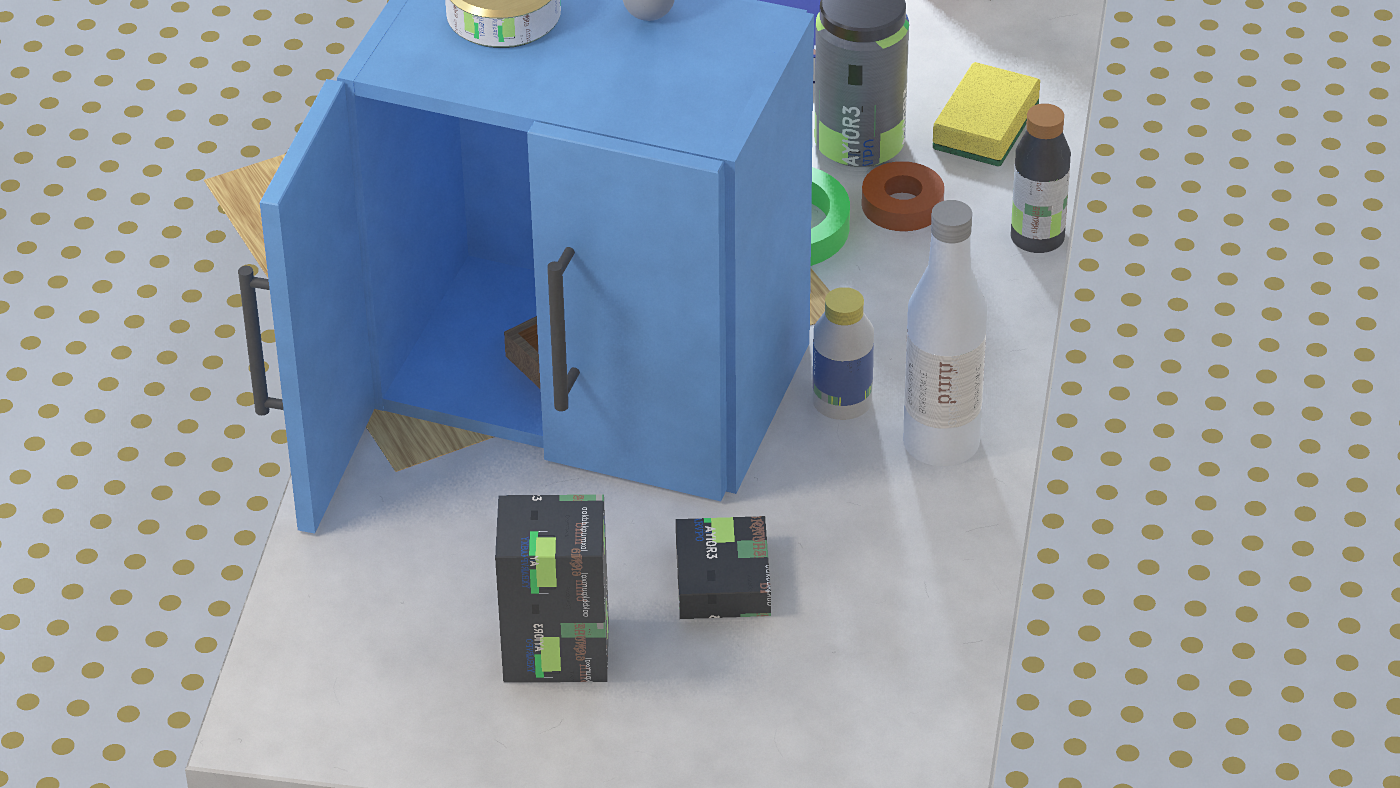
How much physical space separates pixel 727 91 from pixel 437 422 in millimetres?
400

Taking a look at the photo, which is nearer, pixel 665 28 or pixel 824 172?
pixel 665 28

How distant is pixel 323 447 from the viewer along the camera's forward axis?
284.0 cm

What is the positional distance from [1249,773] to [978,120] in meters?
0.900

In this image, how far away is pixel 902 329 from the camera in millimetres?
3026

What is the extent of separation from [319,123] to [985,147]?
69.5cm

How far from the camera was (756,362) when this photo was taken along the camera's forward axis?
112.48 inches

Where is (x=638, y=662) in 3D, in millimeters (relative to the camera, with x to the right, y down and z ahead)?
(-45, 198, 2759)

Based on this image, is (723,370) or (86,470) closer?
(723,370)

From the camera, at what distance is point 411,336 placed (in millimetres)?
2986

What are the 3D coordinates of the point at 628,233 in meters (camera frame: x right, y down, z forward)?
(-0.052, -0.117, 2.724)

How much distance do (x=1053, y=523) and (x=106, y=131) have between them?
1.292 metres

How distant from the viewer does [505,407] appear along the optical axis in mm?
2943

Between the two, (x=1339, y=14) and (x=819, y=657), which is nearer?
(x=819, y=657)

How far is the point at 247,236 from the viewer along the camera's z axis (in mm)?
3118

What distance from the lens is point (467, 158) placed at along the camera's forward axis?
3006 mm

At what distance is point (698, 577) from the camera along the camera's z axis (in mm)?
2786
